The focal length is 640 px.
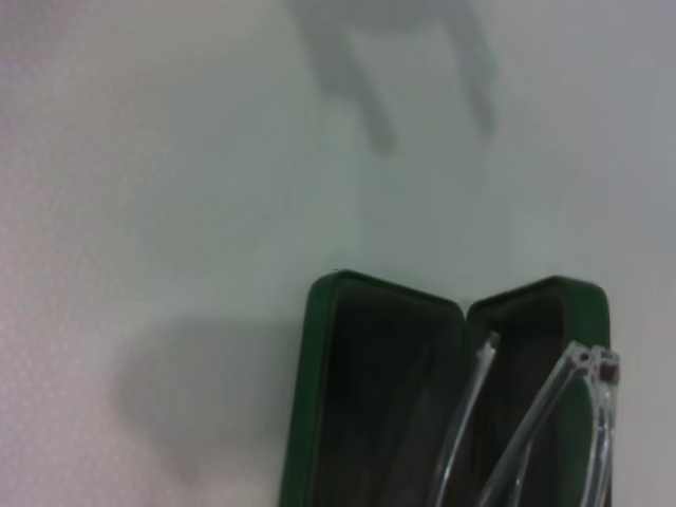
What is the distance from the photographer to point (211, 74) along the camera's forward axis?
0.230 meters

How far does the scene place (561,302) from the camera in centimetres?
19.4

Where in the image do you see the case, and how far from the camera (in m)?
(370,401), 0.217 m

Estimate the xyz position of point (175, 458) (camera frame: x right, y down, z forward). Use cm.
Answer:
(-5.1, 6.2, 19.6)

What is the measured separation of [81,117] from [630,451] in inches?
11.28

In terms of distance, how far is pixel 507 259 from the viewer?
29.4cm

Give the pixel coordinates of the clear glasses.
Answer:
(539, 423)

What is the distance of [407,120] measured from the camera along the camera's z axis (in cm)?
27.8

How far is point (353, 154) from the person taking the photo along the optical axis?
25.8 centimetres

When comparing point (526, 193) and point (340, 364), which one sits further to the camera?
point (526, 193)

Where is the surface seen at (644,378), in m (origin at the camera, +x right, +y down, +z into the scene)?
(0.155, 0.064, 0.335)

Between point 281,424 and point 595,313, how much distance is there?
10.7 cm

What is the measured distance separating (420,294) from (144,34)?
0.443 ft

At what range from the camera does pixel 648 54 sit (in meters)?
0.405

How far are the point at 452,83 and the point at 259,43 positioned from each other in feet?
0.325

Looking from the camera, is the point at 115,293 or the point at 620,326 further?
the point at 620,326

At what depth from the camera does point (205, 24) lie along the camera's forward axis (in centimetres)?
23.4

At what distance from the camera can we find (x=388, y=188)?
0.264 meters
